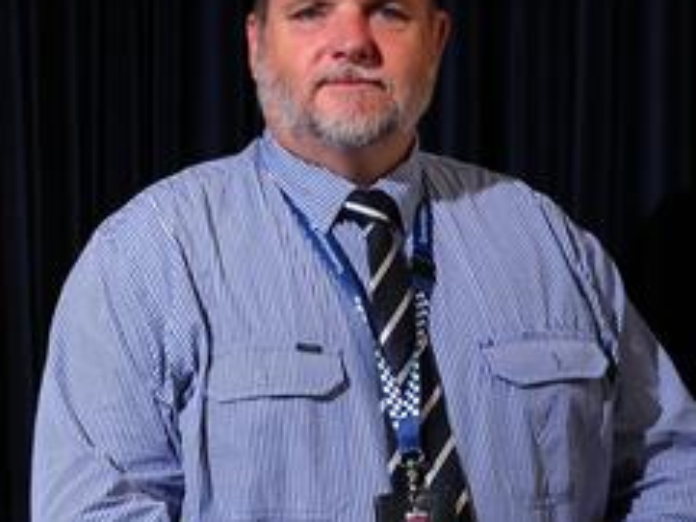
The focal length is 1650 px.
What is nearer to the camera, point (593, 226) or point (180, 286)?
point (180, 286)

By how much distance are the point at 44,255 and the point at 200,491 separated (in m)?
1.04

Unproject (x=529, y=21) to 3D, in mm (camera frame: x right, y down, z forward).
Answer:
(282, -376, 2654)

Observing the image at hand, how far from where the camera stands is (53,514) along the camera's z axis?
1710 millimetres

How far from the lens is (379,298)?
1850 mm

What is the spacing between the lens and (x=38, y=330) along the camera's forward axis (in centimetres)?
266

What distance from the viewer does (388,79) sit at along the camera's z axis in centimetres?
187

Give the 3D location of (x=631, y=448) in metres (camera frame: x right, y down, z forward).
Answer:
(0.33, 0.22, 2.04)

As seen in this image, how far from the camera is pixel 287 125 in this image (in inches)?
75.1

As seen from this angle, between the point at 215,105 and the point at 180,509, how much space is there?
1.12 m

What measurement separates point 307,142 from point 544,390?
384mm

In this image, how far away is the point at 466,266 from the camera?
6.32 ft

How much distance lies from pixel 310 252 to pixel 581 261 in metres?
0.37

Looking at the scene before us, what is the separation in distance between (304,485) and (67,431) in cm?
26

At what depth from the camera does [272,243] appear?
1846 mm

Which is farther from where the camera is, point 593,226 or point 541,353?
point 593,226

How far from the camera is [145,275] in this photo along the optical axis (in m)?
1.79

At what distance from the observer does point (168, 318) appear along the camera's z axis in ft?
5.81

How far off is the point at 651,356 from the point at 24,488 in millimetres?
1082

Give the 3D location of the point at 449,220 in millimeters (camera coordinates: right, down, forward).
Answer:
(117, -47, 1968)
